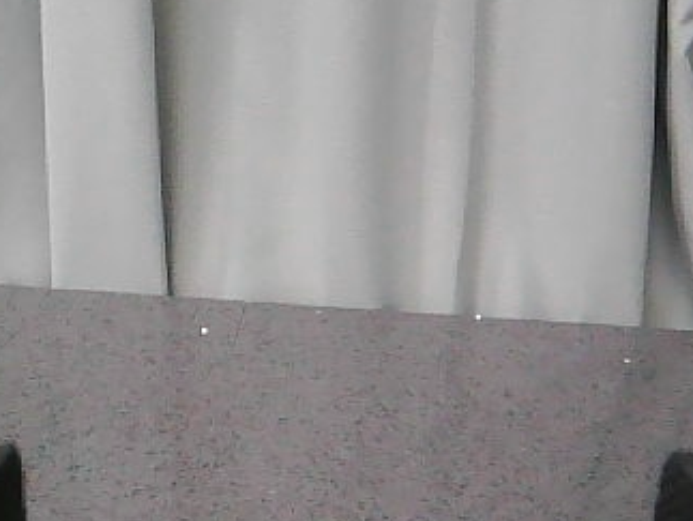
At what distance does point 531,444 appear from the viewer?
2.232ft

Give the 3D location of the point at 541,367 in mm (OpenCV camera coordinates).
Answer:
(141, 78, 764)

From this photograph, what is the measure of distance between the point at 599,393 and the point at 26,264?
1.485 ft

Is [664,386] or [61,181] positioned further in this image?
[61,181]

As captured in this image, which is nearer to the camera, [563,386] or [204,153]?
[563,386]

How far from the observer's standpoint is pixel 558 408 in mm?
718

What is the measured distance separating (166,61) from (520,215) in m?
0.289

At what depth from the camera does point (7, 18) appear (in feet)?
2.497

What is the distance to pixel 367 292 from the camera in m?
0.834

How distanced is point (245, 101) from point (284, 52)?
0.162ft

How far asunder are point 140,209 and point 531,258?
30.2 cm

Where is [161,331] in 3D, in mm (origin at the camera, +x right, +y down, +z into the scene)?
(-138, 53, 790)

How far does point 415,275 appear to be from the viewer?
2.718 ft

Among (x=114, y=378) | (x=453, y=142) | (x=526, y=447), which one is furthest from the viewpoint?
(x=453, y=142)

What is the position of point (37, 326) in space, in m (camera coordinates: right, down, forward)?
(-0.230, 0.050, 0.789)

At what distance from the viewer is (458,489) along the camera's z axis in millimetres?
637

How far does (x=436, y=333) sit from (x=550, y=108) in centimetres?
18.7

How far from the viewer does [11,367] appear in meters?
0.739

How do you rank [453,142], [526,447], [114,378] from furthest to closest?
[453,142]
[114,378]
[526,447]

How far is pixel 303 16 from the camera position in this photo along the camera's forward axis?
0.753 metres

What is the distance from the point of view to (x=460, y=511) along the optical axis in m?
0.621

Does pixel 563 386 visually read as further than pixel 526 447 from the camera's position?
Yes

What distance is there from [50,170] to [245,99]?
0.515 feet
